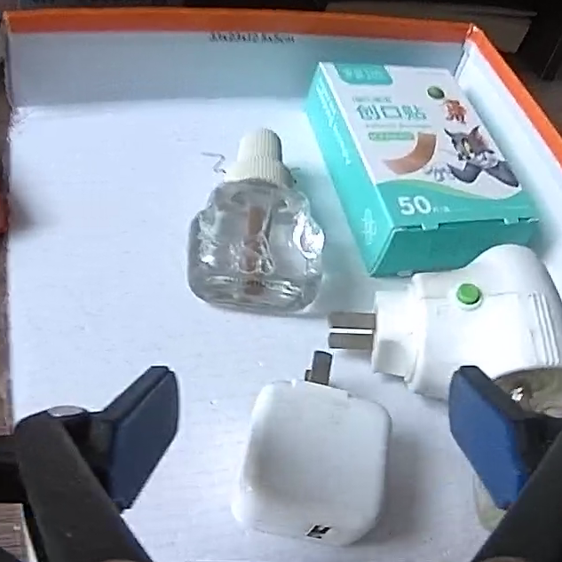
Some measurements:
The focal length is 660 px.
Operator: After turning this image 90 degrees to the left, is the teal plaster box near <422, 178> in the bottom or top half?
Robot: Top
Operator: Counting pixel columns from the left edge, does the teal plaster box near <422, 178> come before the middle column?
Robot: No
